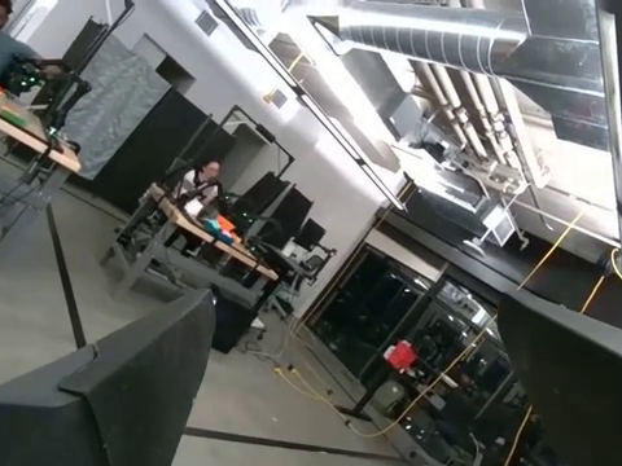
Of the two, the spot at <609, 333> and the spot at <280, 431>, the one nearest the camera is the spot at <609, 333>.
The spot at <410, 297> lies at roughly 523 centimeters from the camera.
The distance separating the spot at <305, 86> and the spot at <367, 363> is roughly 341 centimeters.
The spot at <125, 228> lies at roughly 377 centimeters from the camera.
